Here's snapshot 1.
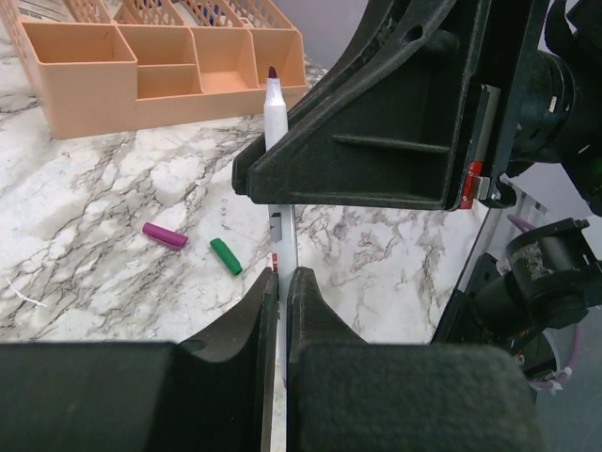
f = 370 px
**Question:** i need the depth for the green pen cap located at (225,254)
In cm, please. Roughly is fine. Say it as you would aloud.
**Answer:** thirty-six centimetres

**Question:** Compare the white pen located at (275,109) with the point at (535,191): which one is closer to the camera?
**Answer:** the white pen located at (275,109)

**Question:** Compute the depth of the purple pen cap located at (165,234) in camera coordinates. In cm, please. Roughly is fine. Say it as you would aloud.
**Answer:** thirty-five centimetres

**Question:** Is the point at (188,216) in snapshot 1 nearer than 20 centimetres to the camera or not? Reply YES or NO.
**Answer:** NO

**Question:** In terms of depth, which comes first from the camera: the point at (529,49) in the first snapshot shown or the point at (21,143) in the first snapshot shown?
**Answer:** the point at (529,49) in the first snapshot shown

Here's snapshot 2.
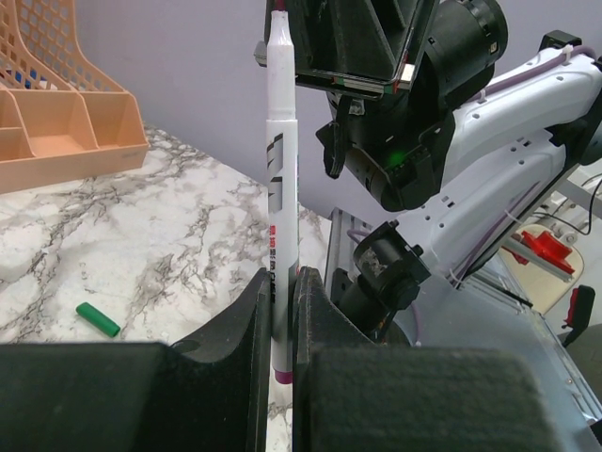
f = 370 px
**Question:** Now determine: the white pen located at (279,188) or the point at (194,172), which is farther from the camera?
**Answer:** the point at (194,172)

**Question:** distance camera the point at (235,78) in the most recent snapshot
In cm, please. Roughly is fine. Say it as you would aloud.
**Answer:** sixty-six centimetres

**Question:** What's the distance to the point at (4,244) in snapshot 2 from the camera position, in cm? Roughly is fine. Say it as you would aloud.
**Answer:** thirty-five centimetres

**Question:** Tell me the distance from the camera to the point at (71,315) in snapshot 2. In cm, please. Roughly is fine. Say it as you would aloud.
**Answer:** thirty-three centimetres

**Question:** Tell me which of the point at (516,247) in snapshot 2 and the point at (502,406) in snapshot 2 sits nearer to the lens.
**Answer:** the point at (502,406) in snapshot 2

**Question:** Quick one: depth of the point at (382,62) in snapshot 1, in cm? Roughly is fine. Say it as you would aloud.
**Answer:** thirteen centimetres

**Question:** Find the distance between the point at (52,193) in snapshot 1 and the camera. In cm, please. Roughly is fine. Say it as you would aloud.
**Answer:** thirty-four centimetres

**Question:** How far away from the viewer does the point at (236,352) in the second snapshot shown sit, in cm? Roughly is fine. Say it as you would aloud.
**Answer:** six centimetres

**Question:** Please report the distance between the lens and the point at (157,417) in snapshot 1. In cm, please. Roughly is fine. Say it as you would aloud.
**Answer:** three centimetres

